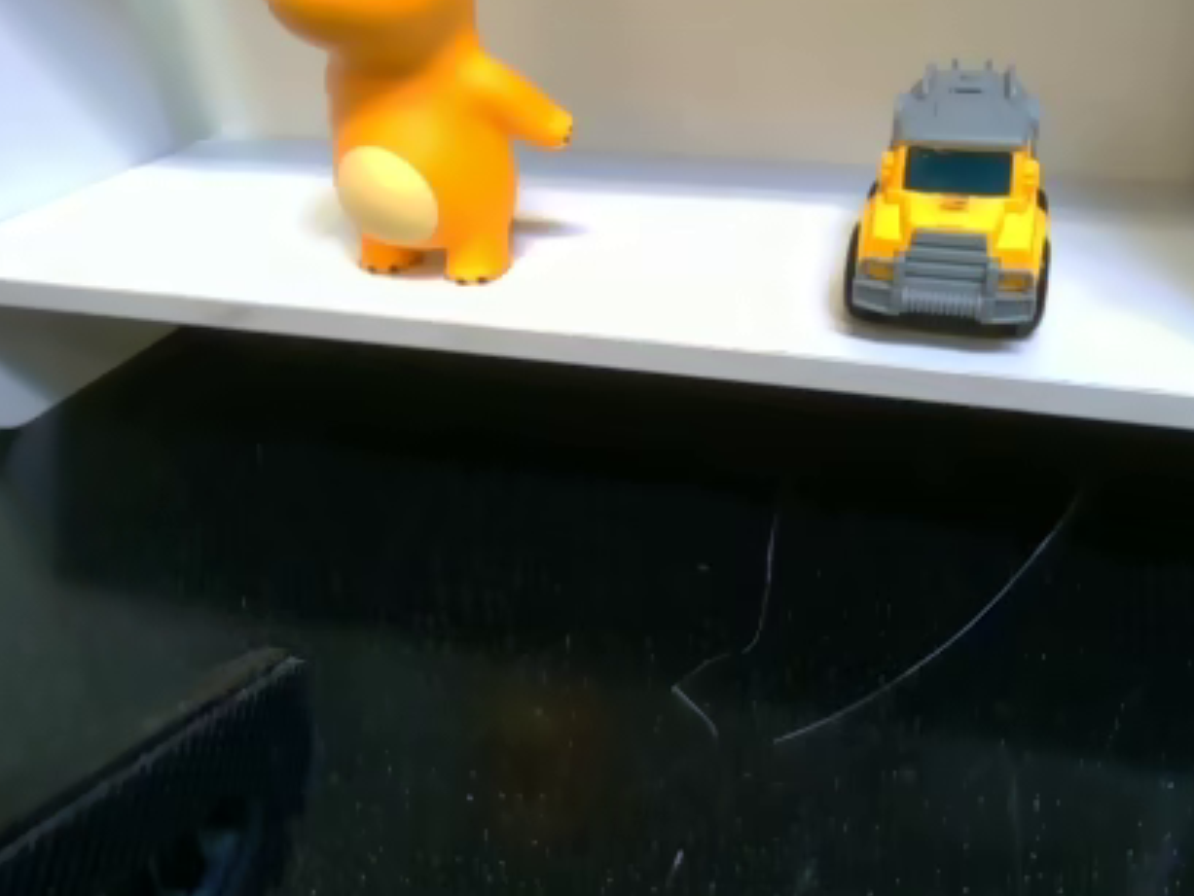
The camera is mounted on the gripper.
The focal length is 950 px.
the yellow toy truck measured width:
52 mm.
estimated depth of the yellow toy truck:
280 mm.
